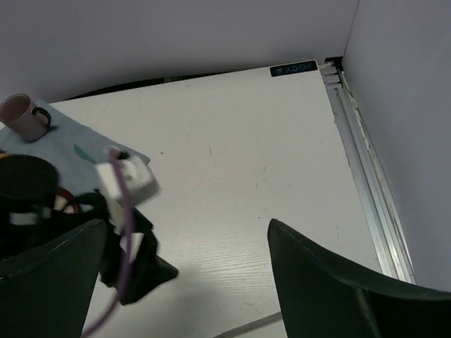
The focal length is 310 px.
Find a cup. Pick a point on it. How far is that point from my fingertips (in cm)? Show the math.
Where the fingertips would meet: at (186, 226), depth: about 14.9 cm
Cup: at (18, 112), depth: about 77.1 cm
Forward = object depth - fingertip depth = 77.1 - 14.9 = 62.2 cm
Right of the fingertips: about -45.1 cm
Down from the fingertips: about -21.8 cm
Straight-line distance = sqrt(forward^2 + right^2 + down^2) = sqrt(62.2^2 + (-45.1)^2 + (-21.8)^2) = 79.9 cm
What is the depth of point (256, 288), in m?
0.54
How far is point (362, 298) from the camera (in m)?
0.07
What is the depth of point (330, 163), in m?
0.62
